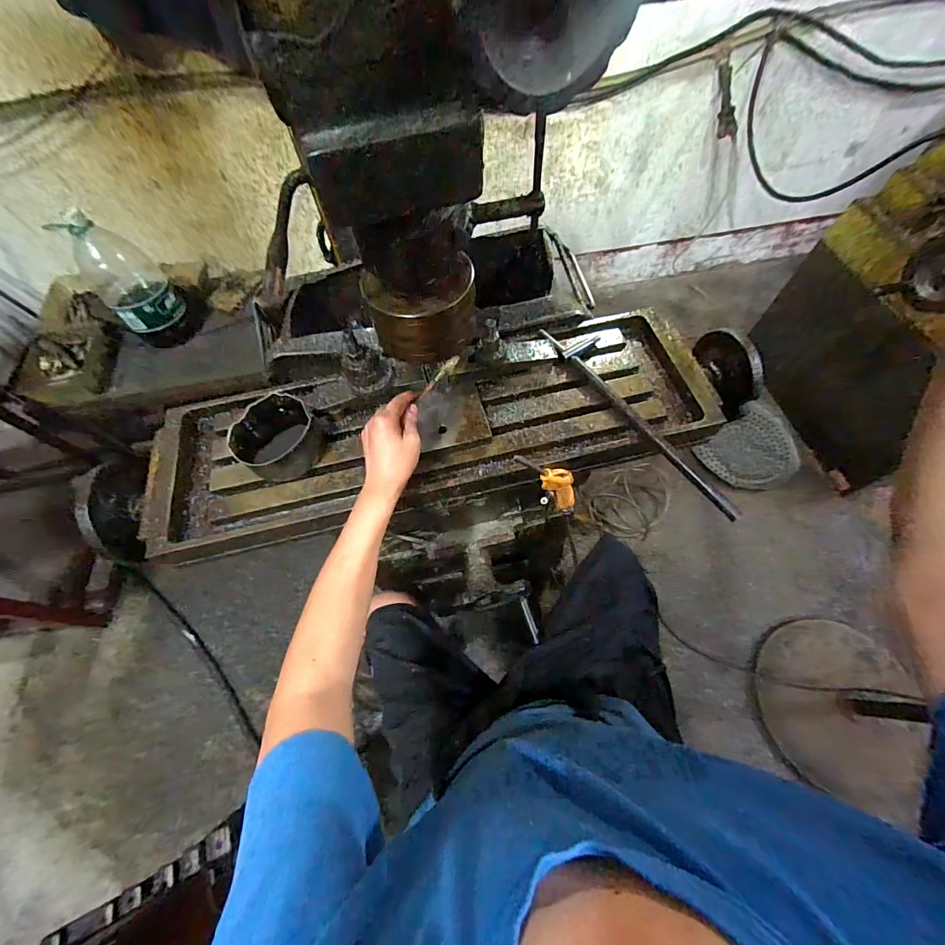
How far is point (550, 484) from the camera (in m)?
0.578
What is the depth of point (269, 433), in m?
0.519
